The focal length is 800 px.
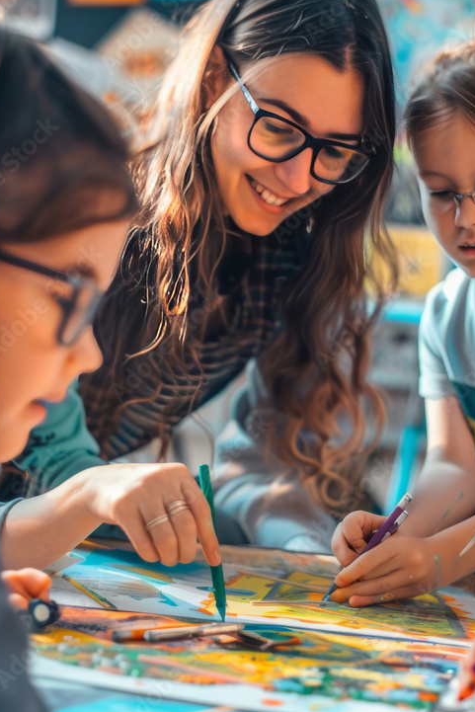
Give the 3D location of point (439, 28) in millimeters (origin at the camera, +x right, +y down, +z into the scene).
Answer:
(540, -874, 2120)

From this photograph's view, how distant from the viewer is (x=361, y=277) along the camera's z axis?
98cm

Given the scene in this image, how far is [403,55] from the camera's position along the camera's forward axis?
83.9 inches

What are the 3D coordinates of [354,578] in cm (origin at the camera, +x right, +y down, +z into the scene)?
(10, 20, 71)

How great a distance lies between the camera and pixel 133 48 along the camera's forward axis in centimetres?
235

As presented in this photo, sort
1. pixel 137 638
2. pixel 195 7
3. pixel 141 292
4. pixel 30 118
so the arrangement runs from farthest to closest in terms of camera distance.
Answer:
pixel 195 7 → pixel 141 292 → pixel 137 638 → pixel 30 118

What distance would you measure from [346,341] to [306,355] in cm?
5

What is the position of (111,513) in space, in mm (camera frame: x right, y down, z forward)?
(-98, 122, 625)

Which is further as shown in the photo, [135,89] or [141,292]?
[135,89]

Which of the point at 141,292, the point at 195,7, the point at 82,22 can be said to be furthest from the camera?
the point at 82,22

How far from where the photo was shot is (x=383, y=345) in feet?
7.19

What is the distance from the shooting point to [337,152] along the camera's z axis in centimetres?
84

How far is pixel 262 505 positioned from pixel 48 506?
0.44 meters

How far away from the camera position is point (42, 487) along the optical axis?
0.81 meters

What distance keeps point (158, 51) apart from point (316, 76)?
1.65 meters

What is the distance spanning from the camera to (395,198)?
2.06 meters

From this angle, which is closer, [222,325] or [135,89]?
[222,325]

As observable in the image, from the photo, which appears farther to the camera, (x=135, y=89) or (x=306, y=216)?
(x=135, y=89)

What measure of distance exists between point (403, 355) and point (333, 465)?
1.12 meters

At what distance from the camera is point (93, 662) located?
529 mm

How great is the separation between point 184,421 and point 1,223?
0.61m

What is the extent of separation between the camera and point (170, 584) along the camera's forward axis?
2.35 ft

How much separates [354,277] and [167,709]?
0.61m
